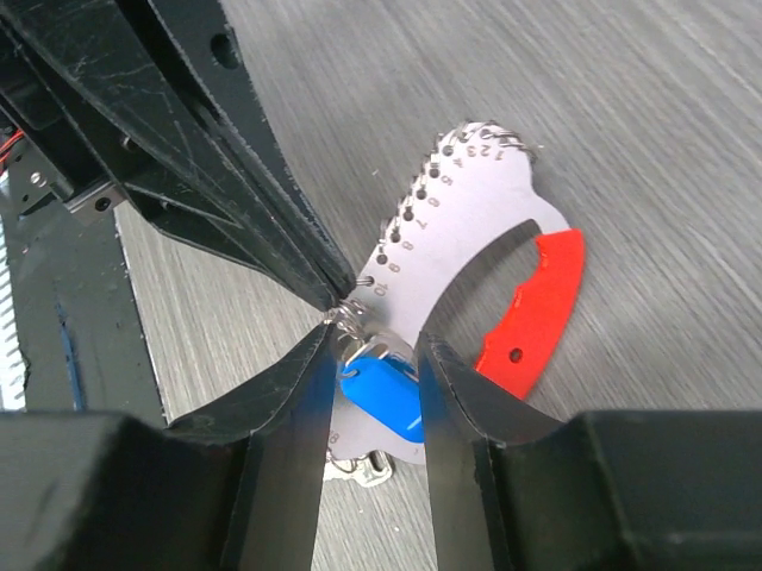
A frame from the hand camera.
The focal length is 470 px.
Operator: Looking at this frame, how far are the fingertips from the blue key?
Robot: 1.2 in.
